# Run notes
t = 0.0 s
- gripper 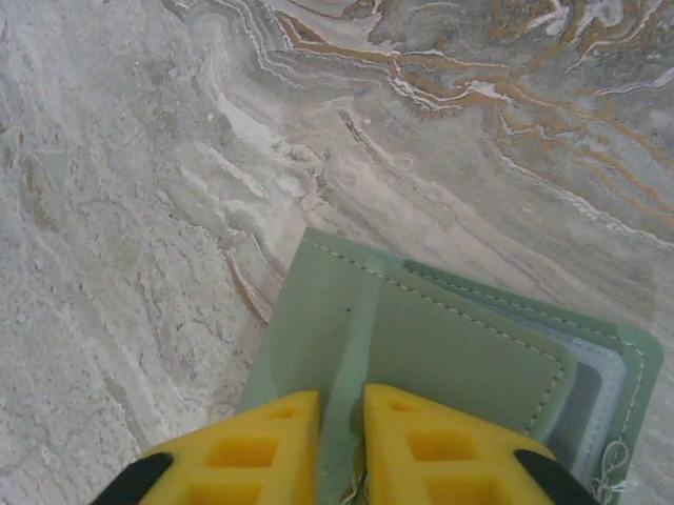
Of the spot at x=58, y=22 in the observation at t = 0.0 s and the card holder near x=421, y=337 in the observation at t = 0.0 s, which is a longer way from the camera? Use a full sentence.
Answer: Of the spot at x=58, y=22 in the observation at t = 0.0 s and the card holder near x=421, y=337 in the observation at t = 0.0 s, the more remote from the camera is the spot at x=58, y=22 in the observation at t = 0.0 s.
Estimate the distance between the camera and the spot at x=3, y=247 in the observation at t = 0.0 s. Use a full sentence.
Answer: Seen from the camera, the spot at x=3, y=247 in the observation at t = 0.0 s lies at a depth of 158 mm.
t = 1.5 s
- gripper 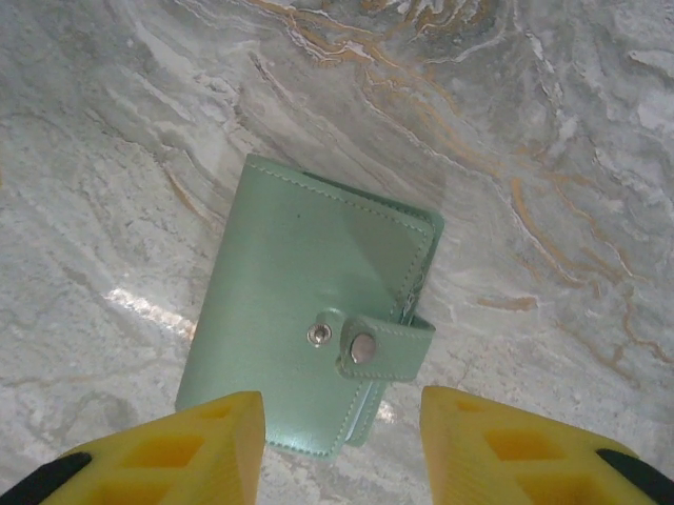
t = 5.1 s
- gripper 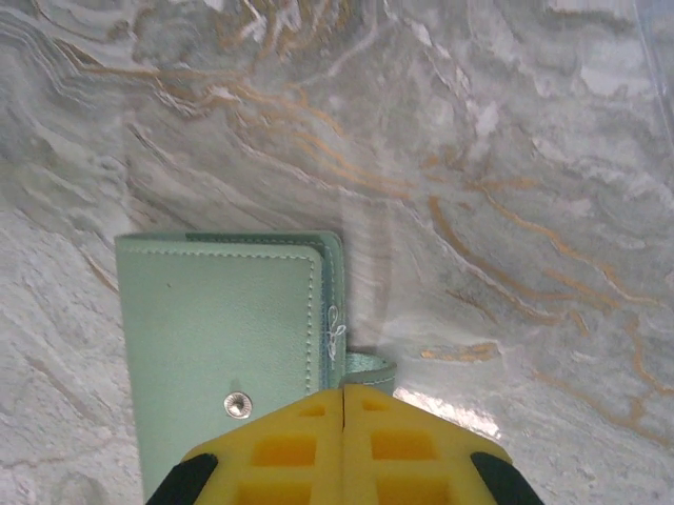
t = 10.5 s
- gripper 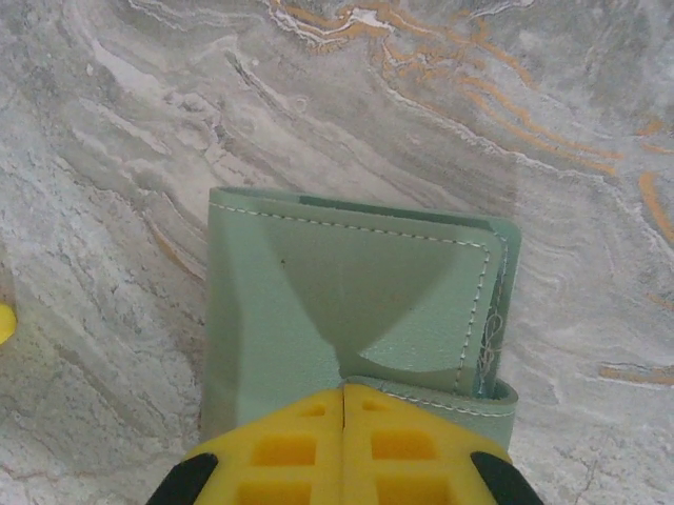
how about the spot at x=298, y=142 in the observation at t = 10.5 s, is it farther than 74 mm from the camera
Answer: Yes.
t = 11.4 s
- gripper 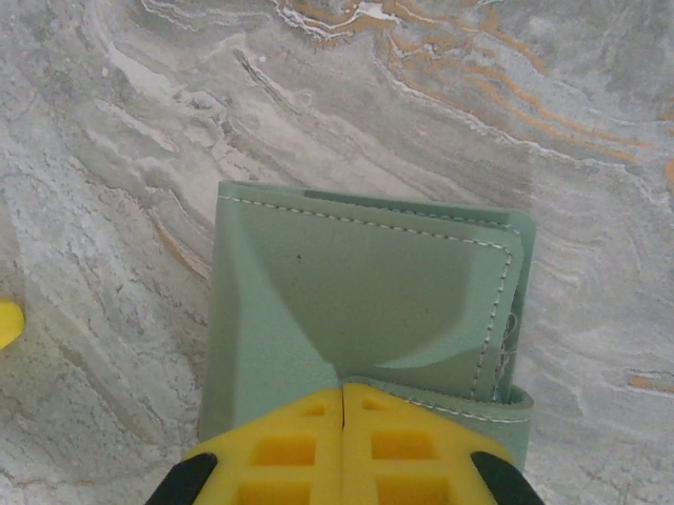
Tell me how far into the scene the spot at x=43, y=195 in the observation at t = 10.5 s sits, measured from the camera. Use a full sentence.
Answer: The spot at x=43, y=195 in the observation at t = 10.5 s appears at a camera distance of 134 mm.
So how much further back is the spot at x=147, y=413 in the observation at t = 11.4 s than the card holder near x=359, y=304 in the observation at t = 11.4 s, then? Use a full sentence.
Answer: The additional distance from the camera to the spot at x=147, y=413 in the observation at t = 11.4 s, beyond the card holder near x=359, y=304 in the observation at t = 11.4 s, is 41 mm.
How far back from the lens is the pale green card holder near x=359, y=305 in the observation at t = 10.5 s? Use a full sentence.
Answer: The camera is separated from the pale green card holder near x=359, y=305 in the observation at t = 10.5 s by 98 mm.
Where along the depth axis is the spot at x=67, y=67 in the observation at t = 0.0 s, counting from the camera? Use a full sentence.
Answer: The spot at x=67, y=67 in the observation at t = 0.0 s lies at roughly 158 mm from the camera.
